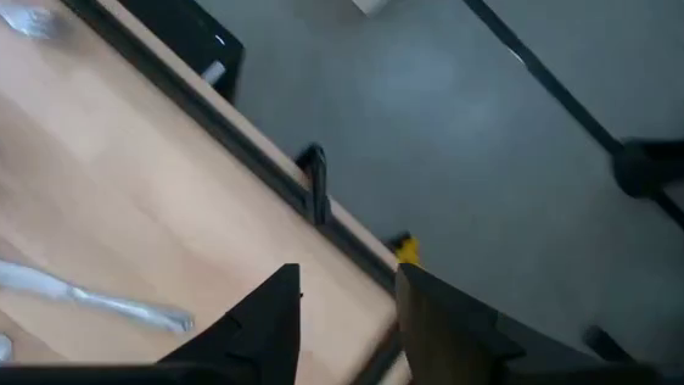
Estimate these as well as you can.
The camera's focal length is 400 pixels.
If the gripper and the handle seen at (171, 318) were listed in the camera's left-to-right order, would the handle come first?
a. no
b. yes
b

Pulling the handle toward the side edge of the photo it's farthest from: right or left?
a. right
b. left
a

